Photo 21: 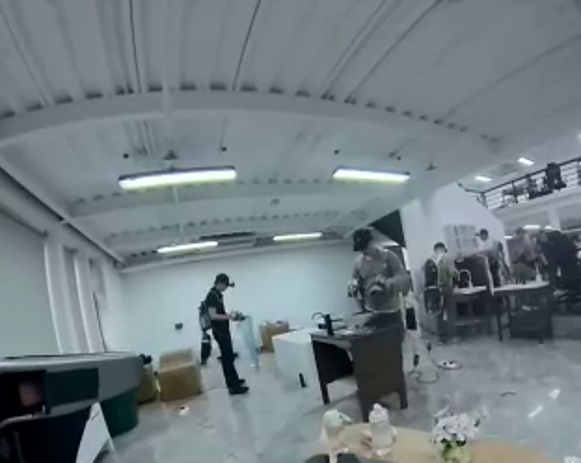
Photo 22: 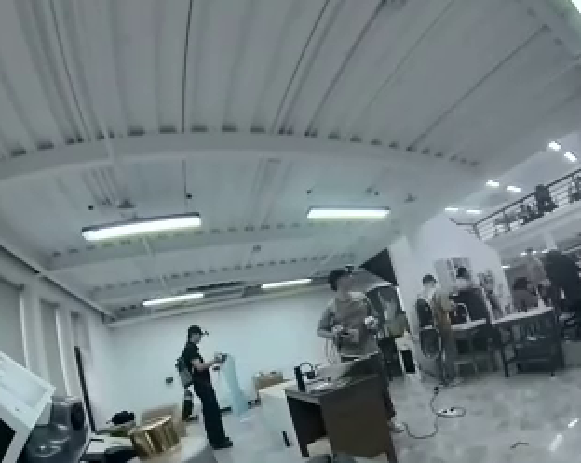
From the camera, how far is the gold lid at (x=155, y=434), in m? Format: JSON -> {"result_m": 0.13}
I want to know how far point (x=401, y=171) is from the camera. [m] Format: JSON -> {"result_m": 3.36}
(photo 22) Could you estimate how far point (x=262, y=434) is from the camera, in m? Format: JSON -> {"result_m": 3.06}
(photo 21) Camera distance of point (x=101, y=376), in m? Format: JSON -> {"result_m": 0.14}
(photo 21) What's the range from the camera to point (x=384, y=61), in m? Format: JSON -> {"result_m": 2.14}
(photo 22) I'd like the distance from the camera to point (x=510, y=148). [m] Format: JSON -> {"result_m": 2.90}
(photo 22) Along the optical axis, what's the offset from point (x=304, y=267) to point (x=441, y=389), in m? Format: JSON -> {"result_m": -2.34}
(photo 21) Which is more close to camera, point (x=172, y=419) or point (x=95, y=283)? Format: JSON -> {"result": "point (x=172, y=419)"}
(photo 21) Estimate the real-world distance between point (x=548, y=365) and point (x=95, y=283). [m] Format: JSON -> {"result_m": 6.48}
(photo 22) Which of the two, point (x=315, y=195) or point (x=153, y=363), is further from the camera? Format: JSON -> {"result": "point (x=153, y=363)"}
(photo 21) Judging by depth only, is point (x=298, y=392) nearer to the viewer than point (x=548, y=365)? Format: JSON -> {"result": false}
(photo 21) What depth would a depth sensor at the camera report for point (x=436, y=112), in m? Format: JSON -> {"result_m": 2.83}
